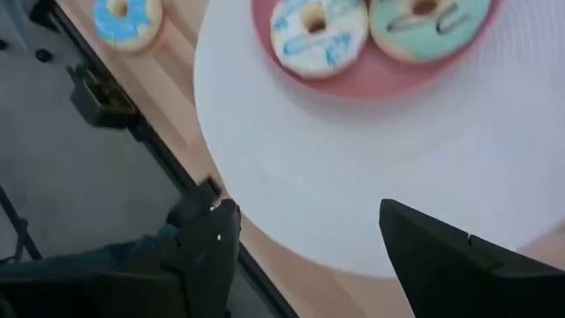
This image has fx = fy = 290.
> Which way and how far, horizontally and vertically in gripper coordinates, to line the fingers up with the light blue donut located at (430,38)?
Go 9.5 centimeters to the right and 6.7 centimeters up.
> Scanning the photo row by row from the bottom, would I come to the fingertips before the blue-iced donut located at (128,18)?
Yes.
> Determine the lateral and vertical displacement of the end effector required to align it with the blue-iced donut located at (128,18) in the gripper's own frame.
The in-plane displacement from the gripper axis to the blue-iced donut located at (128,18) amounts to 17.6 centimeters to the left and 9.2 centimeters up.
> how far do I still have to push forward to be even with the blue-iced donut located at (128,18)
Approximately 24.3 centimeters.
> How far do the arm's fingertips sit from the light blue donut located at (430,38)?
roughly 17.1 centimeters
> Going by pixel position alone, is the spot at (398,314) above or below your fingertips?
The spot at (398,314) appears below the fingertips in the picture.
